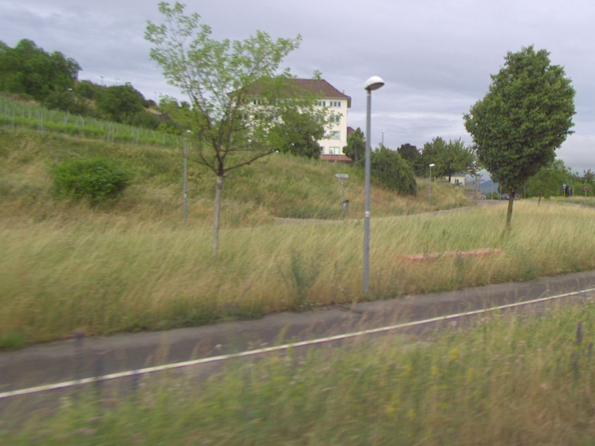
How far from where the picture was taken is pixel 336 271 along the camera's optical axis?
38.1ft

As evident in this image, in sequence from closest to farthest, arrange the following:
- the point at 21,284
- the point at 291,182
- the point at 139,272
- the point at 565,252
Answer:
the point at 21,284 < the point at 139,272 < the point at 565,252 < the point at 291,182

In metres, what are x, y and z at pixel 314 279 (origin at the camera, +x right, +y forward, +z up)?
(0.34, 10.68, -1.00)

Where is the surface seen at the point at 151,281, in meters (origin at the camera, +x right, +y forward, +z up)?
(-2.35, 9.87, -0.91)

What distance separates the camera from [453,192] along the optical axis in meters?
70.9

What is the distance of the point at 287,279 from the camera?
32.7 ft

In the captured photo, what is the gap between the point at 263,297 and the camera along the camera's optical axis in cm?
984

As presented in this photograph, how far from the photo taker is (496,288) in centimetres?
1239

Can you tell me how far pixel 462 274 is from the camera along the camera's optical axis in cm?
1255

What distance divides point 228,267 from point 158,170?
25.1 meters

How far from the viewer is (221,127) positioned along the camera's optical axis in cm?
1355

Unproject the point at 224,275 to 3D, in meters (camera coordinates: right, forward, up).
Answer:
(-1.24, 10.43, -0.88)

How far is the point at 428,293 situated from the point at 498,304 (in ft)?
4.98

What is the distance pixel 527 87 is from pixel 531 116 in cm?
145

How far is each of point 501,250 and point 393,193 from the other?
34.4 meters

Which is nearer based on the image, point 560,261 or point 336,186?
point 560,261

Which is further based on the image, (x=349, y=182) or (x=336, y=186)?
(x=349, y=182)

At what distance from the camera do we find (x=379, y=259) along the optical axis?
1257 centimetres

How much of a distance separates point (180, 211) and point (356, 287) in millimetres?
16736

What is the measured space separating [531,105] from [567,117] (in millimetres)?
1340

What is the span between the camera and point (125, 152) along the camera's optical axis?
35968mm

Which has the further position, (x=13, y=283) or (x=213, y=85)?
(x=213, y=85)

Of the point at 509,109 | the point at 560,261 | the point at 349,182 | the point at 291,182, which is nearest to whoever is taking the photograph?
the point at 560,261
